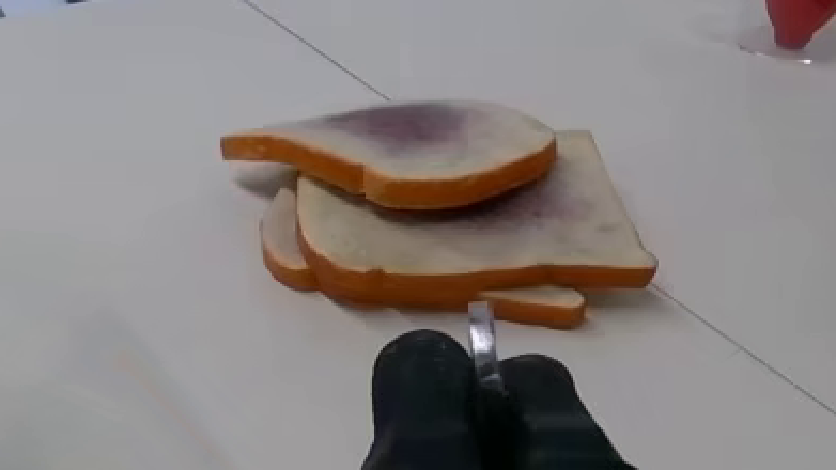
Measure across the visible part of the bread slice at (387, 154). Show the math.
True size ≈ 15.8 cm
Opposite edges: (223, 154), (554, 154)
Size in pixels = 554 − 223 = 331 px
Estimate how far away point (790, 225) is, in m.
0.387
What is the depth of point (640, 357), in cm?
31.9
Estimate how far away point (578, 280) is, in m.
0.330
